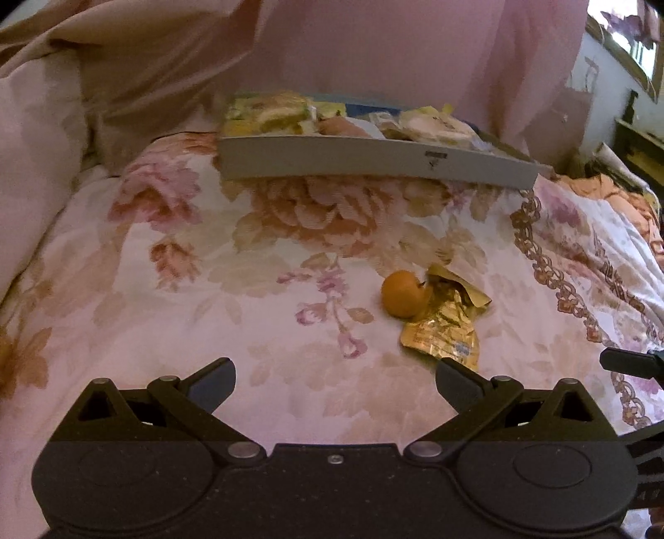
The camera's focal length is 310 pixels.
the small orange fruit at (x=406, y=296) how wide
1) 23 mm
2) 36 mm
3) 14 mm
4) 9 mm

2

depth of the gold snack pouch at (x=443, y=332)
1) 430 mm
2) 216 mm
3) 108 mm
4) 54 mm

2

